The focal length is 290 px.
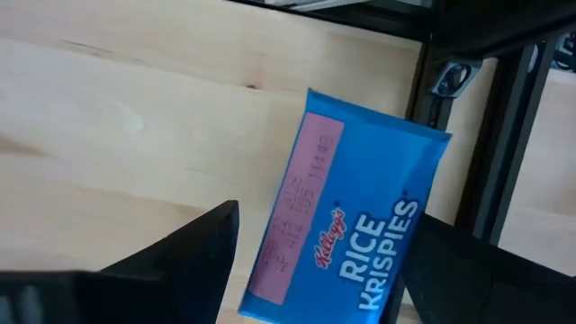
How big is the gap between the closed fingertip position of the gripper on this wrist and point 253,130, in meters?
0.11

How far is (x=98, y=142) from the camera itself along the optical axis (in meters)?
0.20

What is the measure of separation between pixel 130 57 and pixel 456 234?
21.7 cm

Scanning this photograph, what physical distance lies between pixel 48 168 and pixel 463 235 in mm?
253

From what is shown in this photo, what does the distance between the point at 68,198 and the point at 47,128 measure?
0.168 ft

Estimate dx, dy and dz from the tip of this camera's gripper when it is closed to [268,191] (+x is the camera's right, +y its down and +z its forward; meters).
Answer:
(-0.025, 0.000, 0.101)

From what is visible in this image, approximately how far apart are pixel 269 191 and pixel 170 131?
0.267 feet

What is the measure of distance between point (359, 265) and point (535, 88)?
7.68 inches

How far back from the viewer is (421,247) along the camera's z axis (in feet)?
0.27

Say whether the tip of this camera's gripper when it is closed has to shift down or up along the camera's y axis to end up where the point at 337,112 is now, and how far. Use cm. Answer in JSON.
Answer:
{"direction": "up", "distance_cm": 3.4}

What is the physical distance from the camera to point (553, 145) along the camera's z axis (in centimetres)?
21.2

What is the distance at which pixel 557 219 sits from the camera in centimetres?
21.3

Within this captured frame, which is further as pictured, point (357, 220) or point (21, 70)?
point (21, 70)

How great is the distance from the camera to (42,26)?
19.5 centimetres

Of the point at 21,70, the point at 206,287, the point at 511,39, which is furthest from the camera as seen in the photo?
the point at 21,70

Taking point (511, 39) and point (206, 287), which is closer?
point (206, 287)

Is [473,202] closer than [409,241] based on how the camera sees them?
No

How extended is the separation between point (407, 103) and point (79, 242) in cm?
25.7

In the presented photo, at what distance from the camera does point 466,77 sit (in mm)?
172

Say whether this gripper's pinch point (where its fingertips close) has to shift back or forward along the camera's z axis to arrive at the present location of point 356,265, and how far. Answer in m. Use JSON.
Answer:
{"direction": "back", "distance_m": 0.024}

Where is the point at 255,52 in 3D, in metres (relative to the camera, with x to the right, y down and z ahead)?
(-0.024, -0.077, 0.201)

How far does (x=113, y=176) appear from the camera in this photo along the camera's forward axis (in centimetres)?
20.7

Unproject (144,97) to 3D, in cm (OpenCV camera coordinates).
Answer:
(-10.1, -4.6, 20.2)

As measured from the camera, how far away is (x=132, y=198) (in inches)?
8.21

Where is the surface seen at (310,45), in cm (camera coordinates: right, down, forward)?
(1.5, -8.2, 20.1)

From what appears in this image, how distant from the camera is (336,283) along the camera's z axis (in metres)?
0.09

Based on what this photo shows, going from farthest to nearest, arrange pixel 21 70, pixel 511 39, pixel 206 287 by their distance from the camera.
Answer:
1. pixel 21 70
2. pixel 511 39
3. pixel 206 287
